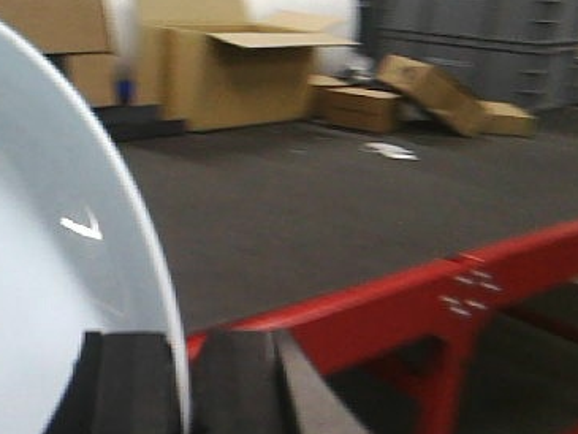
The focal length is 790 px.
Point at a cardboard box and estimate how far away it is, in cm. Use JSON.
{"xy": [414, 78], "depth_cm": 200.4}
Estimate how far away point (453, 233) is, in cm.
131.4
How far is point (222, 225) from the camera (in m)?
1.31
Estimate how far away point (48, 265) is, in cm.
16.5
